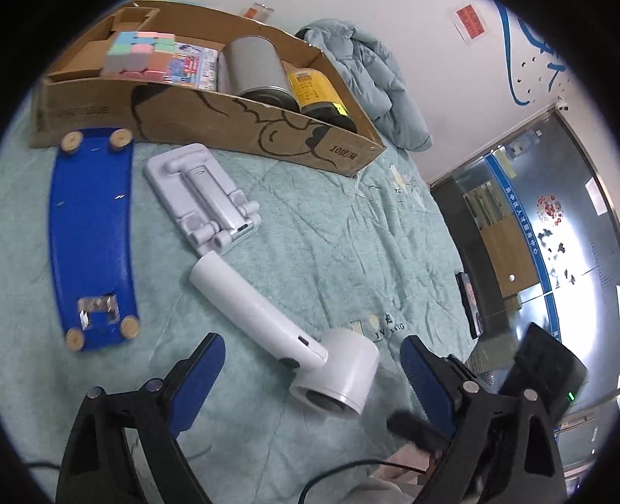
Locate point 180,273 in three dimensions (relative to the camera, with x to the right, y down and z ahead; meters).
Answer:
(-0.092, 0.003, 0.150)

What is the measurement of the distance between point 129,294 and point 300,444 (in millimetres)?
161

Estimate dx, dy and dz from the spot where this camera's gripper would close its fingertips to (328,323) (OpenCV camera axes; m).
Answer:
(0.016, 0.015, 0.082)

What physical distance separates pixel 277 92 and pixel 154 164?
4.81 inches

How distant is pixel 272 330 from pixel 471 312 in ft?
1.630

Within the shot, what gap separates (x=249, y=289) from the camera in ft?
0.490

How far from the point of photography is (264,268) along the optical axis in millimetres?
194

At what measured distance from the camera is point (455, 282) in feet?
1.529

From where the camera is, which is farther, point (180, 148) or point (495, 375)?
point (495, 375)

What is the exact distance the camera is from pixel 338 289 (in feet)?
0.770

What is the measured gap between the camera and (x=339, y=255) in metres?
0.256

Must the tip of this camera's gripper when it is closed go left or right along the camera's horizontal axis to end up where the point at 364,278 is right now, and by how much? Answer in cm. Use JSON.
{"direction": "right", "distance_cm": 6.0}

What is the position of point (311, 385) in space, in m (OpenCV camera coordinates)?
(0.000, 0.076, 0.142)

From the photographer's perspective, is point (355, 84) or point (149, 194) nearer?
point (149, 194)

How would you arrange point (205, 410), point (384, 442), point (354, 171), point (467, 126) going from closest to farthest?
point (205, 410) → point (384, 442) → point (354, 171) → point (467, 126)

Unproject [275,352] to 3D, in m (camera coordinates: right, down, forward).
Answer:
(-0.024, 0.057, 0.153)

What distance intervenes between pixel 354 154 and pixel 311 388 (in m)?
0.271

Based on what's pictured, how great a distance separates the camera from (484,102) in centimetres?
103.8

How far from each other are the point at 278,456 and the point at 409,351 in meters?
0.129

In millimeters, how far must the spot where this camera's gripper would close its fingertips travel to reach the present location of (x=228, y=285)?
59

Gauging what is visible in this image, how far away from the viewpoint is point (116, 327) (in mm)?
95

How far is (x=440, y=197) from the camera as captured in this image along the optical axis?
7.045 feet

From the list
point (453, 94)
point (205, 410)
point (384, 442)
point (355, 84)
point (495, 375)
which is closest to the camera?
point (205, 410)

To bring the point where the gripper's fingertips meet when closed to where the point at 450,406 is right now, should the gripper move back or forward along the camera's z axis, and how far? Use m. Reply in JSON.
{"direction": "back", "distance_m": 0.071}

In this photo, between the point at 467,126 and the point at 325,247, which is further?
the point at 467,126

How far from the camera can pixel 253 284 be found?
0.183 meters

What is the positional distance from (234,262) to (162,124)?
14.1 centimetres
